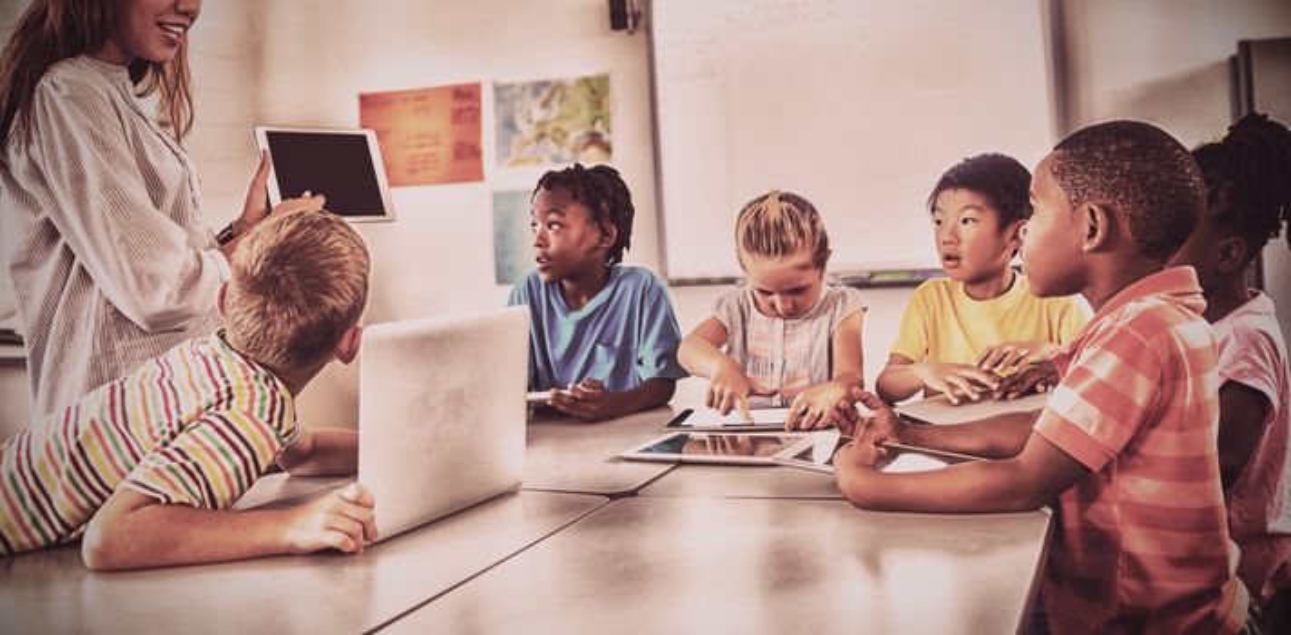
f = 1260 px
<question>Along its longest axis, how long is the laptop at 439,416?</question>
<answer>Around 0.33 metres.</answer>
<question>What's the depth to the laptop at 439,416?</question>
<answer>Around 1.58 metres.</answer>
